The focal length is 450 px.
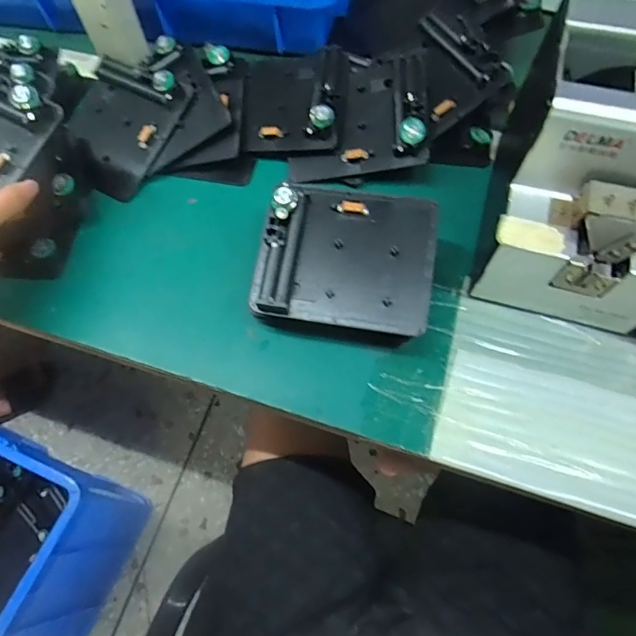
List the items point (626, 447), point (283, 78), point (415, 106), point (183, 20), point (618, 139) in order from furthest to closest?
point (183, 20), point (283, 78), point (415, 106), point (626, 447), point (618, 139)

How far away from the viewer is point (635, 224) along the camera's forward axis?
0.968ft

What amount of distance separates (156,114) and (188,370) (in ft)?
0.88

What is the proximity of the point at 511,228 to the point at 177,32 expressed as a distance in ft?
1.52

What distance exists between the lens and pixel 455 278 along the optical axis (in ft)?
1.30

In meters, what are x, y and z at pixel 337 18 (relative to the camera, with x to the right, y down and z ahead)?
(0.020, -0.365, 0.556)

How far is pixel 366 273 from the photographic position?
34.8 cm

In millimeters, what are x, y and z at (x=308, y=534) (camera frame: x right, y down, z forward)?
(-13, 235, 486)

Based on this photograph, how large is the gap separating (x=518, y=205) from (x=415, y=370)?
14.2 centimetres

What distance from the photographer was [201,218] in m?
0.43

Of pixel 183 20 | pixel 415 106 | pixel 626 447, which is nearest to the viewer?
pixel 626 447

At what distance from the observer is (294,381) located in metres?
0.36

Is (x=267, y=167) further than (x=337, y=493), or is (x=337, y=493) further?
(x=337, y=493)

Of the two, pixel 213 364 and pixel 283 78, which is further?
pixel 283 78

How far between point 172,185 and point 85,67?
212 mm

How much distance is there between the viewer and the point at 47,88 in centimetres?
45.0

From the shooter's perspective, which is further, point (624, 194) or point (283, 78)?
point (283, 78)

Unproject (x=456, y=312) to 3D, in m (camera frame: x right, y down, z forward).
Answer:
(0.114, -0.005, 0.382)

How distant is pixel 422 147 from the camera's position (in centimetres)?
42.0

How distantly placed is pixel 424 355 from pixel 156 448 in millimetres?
926

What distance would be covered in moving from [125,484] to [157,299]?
835mm

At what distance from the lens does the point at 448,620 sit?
1.482 ft

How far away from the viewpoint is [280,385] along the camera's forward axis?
14.08 inches
